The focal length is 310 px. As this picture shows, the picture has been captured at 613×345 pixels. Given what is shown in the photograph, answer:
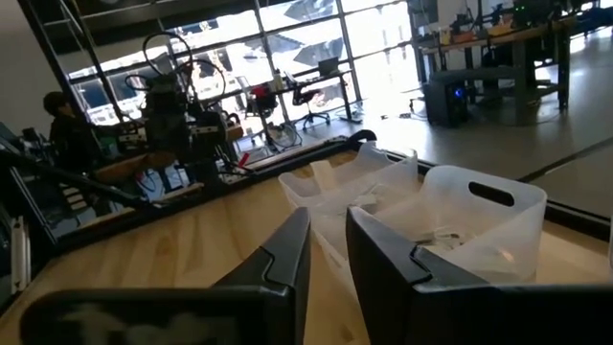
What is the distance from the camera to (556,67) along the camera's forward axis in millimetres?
3179

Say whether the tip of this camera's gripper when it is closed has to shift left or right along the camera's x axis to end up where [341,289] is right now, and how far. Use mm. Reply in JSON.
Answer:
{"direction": "right", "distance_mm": 30}

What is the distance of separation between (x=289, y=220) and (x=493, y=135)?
3.37 m

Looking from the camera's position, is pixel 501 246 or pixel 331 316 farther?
pixel 331 316

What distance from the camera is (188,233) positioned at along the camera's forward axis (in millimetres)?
599

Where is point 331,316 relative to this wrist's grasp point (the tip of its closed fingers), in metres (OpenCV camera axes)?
(0.017, 0.131, 0.209)

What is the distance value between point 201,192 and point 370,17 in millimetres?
4675

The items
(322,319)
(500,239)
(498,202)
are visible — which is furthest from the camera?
(498,202)

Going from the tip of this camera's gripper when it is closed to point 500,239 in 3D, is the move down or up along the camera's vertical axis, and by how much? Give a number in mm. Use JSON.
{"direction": "down", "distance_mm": 41}

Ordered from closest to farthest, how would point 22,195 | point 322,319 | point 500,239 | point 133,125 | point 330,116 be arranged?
point 500,239 < point 322,319 < point 133,125 < point 22,195 < point 330,116

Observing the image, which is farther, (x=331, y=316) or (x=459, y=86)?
(x=459, y=86)

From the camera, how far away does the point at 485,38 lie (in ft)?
10.06

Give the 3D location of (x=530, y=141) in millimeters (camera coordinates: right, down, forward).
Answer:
(1896, -246, 2613)

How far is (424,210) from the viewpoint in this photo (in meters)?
0.40

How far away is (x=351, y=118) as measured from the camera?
4882 mm

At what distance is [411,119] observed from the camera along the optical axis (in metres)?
4.19

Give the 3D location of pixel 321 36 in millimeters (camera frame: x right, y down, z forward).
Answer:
(237, -1972, 4611)

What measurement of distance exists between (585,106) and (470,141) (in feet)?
3.80

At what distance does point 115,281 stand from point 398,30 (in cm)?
509.8

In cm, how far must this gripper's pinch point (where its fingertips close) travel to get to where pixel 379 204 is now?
37.0

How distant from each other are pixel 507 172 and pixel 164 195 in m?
2.31

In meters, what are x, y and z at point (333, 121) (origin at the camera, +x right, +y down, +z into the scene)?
(0.443, -0.767, 4.878)

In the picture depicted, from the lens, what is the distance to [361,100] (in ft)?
15.94

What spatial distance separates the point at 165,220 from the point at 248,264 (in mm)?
700

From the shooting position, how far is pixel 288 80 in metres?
4.64

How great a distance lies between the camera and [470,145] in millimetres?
2865
